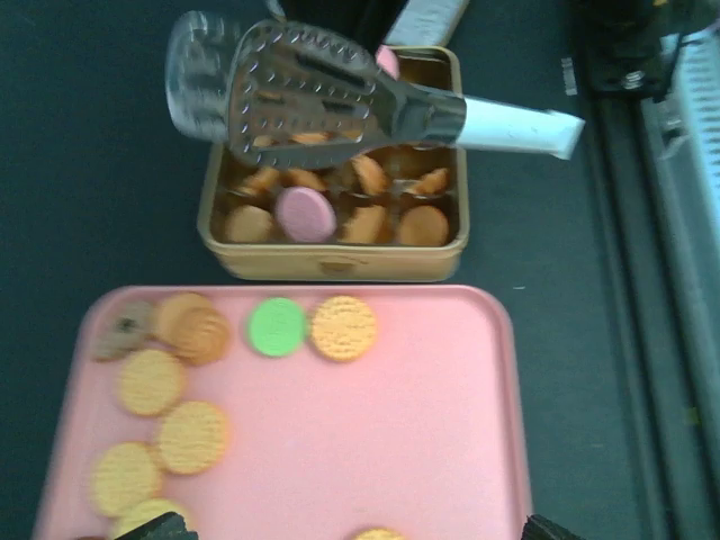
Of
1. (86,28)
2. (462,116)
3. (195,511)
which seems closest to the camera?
(462,116)

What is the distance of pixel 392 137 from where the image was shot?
7.45 inches

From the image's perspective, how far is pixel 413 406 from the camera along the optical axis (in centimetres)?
33.5

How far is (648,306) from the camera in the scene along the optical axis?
359 mm

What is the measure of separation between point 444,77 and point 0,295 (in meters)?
0.394

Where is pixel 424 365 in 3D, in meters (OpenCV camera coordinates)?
(0.046, 0.067, 0.346)

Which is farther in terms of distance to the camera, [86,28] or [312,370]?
[86,28]

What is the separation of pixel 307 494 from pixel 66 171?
0.340 meters

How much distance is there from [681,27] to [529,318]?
1.065 ft

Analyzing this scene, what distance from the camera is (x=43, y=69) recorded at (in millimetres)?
474

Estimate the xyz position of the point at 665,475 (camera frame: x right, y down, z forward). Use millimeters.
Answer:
(198, 133, 315)

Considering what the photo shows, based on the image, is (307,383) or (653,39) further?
(653,39)

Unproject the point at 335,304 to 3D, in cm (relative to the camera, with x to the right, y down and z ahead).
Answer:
(-1.7, 2.5, 35.4)

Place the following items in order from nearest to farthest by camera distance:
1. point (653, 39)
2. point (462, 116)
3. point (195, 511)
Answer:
point (462, 116)
point (195, 511)
point (653, 39)

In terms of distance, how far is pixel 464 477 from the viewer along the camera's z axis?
31.7cm

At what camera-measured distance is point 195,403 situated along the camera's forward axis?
0.330 meters

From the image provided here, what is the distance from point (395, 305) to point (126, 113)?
1.010 ft

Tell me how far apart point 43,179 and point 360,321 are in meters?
0.309

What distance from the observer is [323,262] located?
0.347 m

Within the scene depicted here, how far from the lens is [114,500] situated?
0.307 meters

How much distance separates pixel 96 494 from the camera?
1.015 feet

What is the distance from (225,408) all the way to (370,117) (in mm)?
239

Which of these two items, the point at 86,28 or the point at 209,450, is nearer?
the point at 209,450
